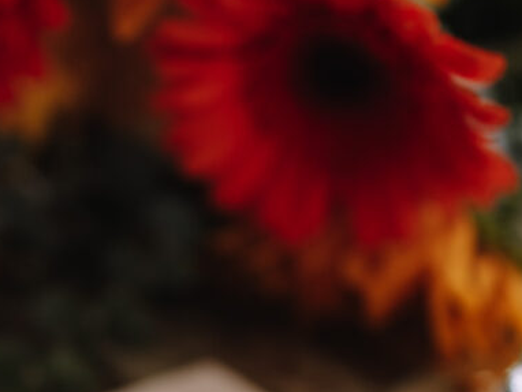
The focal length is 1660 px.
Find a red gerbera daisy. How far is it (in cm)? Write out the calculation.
Location: (325, 99)
Edge pixels: (160, 25), (514, 182)
Apparent size = √((514 - 160)² + (182 - 25)²) = 387 px
Actual size ≈ 8.4 cm
Depth = focal length × actual size / apparent size = 1660 × 8.4 / 387 = 36.0 cm
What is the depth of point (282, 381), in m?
0.419
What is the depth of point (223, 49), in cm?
35.8
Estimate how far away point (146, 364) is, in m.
0.429
